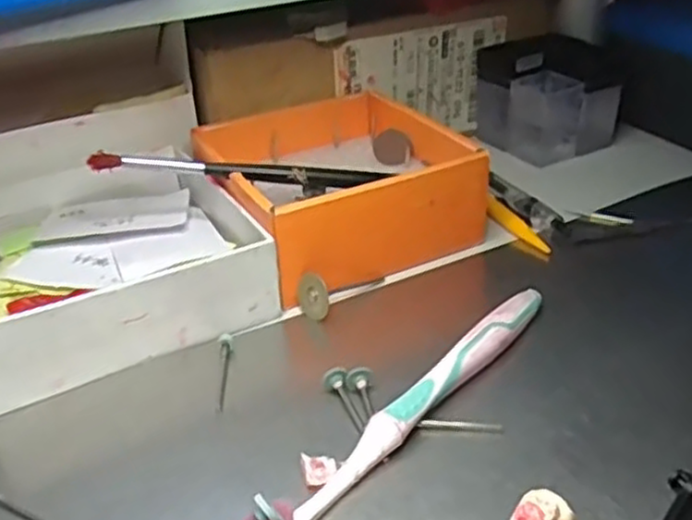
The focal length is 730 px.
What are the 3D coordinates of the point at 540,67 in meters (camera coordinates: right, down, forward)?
(0.125, -0.124, 0.467)

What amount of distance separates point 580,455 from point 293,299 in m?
0.15

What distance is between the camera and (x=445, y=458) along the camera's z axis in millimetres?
254

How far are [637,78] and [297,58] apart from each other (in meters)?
0.24

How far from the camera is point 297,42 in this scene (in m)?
0.41

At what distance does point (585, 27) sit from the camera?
507 mm

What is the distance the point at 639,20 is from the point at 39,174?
15.27 inches

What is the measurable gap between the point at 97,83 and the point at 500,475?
34.7 centimetres

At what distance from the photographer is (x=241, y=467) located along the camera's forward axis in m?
0.25

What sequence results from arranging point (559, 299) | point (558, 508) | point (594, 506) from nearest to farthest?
1. point (558, 508)
2. point (594, 506)
3. point (559, 299)

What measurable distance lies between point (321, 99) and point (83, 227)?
162 mm

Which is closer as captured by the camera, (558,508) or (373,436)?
(558,508)

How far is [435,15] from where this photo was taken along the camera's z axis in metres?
0.46

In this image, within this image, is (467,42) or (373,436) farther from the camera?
(467,42)

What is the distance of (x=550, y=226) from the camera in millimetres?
388

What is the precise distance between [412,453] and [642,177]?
0.28m

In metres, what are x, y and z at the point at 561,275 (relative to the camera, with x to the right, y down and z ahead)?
(0.105, 0.007, 0.356)

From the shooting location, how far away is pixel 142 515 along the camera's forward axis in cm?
23.9

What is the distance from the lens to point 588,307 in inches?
13.07

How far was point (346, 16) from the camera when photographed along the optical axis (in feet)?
1.44

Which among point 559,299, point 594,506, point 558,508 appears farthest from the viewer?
point 559,299

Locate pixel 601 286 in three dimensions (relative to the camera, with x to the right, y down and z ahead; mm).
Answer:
(122, 13, 346)
